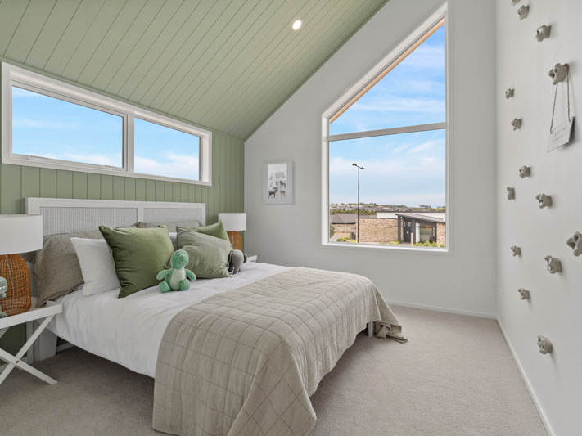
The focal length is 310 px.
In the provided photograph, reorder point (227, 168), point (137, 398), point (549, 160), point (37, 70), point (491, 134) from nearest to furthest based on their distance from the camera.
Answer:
point (549, 160), point (137, 398), point (37, 70), point (491, 134), point (227, 168)

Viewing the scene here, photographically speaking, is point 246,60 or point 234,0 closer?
point 234,0

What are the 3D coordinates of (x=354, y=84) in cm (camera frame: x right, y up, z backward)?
(81, 171, -392)

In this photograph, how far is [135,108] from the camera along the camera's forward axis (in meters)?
3.13

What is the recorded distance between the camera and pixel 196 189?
3879 millimetres

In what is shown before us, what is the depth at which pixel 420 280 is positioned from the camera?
350 cm

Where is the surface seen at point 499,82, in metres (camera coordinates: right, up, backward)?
(2.01, 1.31, -2.90)

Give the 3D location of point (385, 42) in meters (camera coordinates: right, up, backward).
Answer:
(1.15, 2.15, -3.72)

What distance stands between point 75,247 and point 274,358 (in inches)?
69.3

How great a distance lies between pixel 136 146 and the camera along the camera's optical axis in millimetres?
3249

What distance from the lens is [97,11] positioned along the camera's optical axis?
7.36 feet

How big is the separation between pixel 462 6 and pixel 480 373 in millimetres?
3599

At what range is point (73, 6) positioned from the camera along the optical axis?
7.05 feet

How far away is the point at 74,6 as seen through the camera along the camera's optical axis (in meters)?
2.16

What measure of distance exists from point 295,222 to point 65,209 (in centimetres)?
258

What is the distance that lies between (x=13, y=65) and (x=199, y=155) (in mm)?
1985

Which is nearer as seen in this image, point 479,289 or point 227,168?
point 479,289

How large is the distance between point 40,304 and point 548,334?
3.08 m

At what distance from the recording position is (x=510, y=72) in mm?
2424

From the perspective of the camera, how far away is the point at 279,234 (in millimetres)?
4426

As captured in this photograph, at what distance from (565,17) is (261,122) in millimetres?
3600

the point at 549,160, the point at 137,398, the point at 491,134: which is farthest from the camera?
the point at 491,134

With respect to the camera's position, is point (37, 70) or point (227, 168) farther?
point (227, 168)
